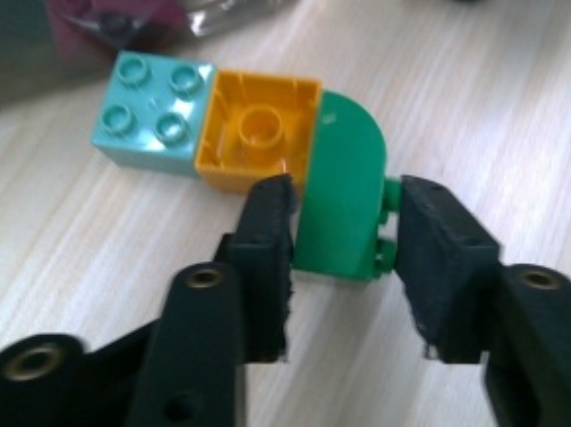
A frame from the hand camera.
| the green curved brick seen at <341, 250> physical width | 0.021 m. |
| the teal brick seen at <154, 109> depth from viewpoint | 0.127 m. |
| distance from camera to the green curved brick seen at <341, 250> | 0.099 m. |
